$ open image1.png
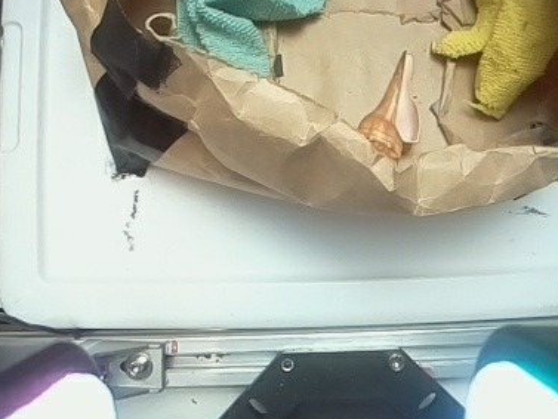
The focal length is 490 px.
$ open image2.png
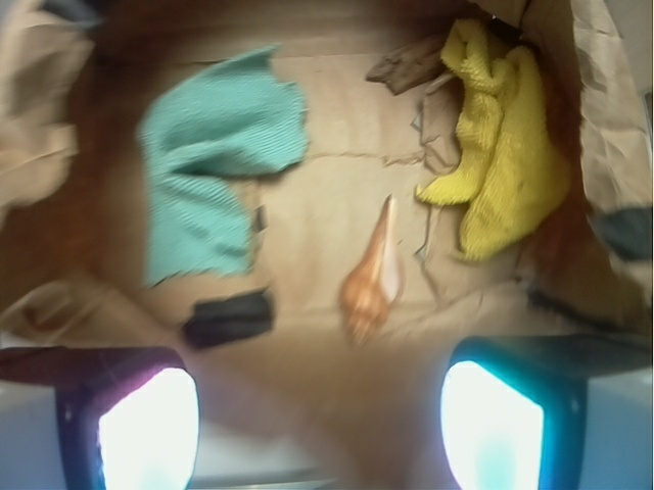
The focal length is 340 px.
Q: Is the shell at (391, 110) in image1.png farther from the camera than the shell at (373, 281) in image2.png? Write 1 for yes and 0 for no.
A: 1
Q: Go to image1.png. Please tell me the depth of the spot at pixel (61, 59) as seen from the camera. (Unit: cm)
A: 29.5
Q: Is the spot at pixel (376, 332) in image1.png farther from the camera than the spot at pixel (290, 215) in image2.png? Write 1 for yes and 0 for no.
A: 1
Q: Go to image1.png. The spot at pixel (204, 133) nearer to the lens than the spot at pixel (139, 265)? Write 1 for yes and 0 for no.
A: 1
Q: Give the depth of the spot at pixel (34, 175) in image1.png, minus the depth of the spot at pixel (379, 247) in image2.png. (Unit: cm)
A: 9.8
